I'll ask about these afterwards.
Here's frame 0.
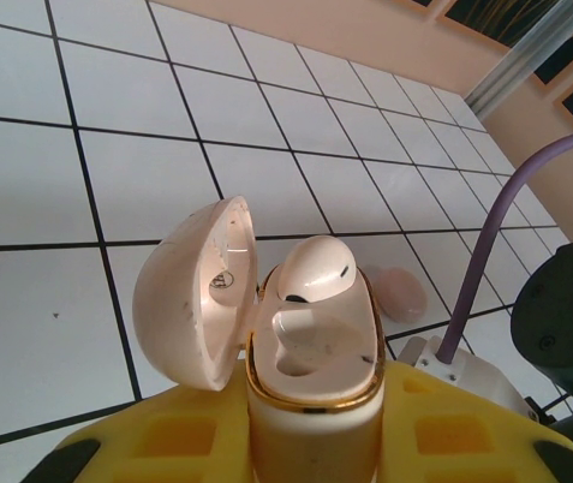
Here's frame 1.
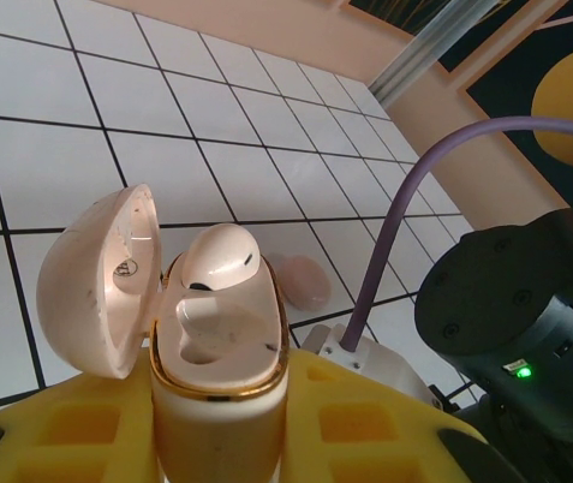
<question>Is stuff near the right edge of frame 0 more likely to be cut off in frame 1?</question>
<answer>no</answer>
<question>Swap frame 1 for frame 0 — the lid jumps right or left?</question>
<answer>right</answer>
